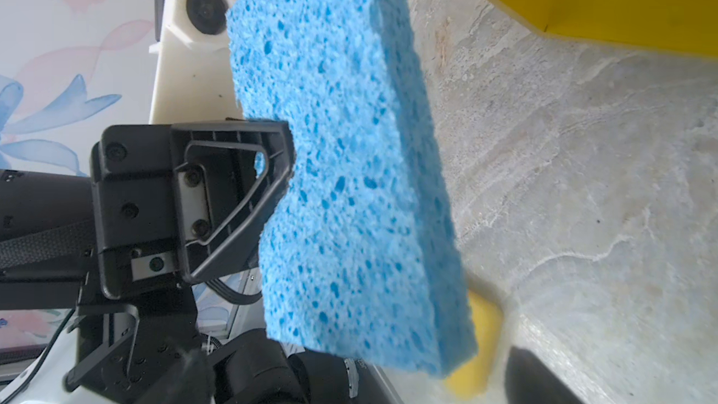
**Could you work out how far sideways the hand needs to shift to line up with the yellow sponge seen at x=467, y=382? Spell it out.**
Three inches right.

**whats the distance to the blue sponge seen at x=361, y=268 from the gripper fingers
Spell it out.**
One inch.

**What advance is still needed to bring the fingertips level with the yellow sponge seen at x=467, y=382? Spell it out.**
Five inches.

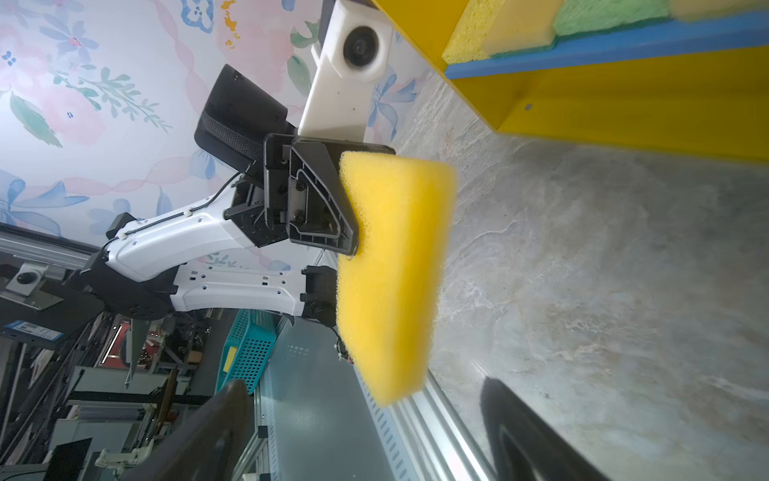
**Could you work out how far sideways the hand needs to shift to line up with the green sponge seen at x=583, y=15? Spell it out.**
Six inches right.

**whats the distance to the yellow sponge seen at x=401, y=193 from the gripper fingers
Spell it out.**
Three inches.

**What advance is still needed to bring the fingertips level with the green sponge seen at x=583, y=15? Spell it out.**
Seven inches.

